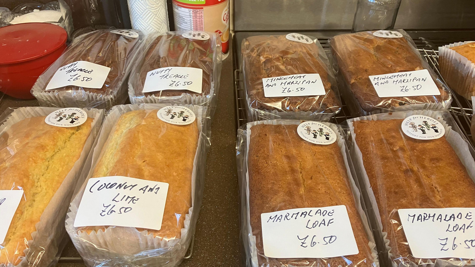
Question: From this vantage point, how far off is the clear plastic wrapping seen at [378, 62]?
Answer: 475 mm.

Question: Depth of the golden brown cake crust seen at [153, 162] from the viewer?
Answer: 354 mm.

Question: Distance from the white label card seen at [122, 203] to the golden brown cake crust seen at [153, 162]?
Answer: 53 mm.

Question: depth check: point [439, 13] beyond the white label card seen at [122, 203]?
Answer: Yes.

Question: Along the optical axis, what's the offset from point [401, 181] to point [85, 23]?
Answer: 195 mm.

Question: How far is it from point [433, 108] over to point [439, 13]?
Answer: 268 mm.

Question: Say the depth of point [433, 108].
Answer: 431 mm.

